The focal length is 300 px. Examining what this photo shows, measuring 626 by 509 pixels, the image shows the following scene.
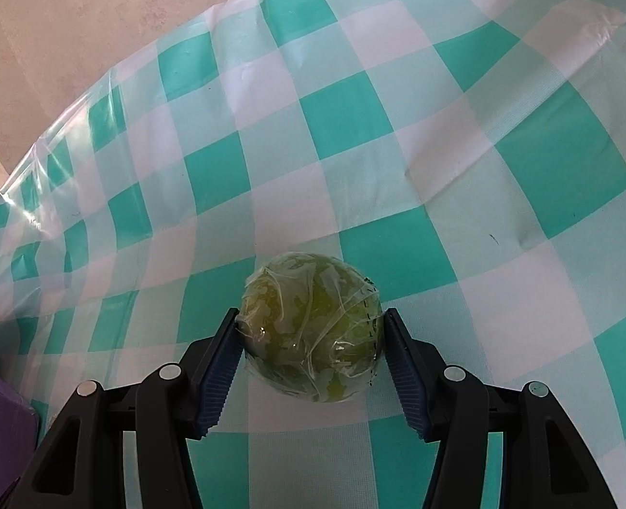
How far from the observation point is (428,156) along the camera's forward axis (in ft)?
0.557

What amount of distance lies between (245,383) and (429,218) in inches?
5.47

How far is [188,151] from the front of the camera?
23.7cm

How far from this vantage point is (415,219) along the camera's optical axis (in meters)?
0.172

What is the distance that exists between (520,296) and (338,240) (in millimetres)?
111

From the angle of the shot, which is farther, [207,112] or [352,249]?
[207,112]

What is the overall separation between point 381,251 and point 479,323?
0.227 feet

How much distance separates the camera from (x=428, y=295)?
0.140 metres

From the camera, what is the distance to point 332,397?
99mm

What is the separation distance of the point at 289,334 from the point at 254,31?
251mm

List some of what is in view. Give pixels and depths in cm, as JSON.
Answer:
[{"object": "wrapped green fruit", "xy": [311, 327], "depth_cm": 9.4}]

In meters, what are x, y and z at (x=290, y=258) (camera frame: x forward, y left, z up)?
(0.117, 0.009, -0.002)

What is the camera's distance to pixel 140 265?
0.785 ft

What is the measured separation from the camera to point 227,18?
7.89 inches

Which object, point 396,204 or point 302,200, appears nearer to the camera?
point 396,204

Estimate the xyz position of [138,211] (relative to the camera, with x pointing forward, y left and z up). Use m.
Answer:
(0.256, 0.173, 0.041)

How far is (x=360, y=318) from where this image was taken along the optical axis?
99 mm

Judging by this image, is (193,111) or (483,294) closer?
(483,294)
